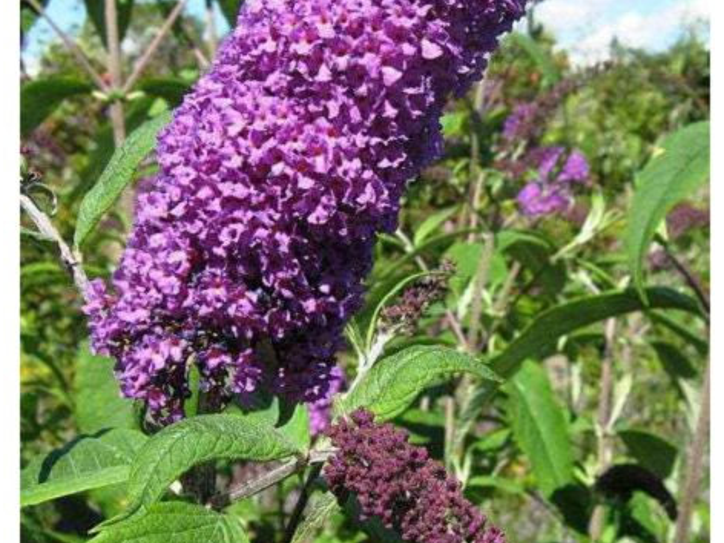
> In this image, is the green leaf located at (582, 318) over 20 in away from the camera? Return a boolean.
true
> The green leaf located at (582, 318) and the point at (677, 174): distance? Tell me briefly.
Just about 3.7 in.
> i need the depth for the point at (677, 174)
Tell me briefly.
Close to 30.3 in.
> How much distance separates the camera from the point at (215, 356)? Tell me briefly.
23.2 in from the camera.
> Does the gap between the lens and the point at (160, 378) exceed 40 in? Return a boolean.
false
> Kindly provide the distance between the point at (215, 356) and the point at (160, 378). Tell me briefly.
Just about 0.8 in.
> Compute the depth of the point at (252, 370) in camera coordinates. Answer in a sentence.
That's 23.3 in.
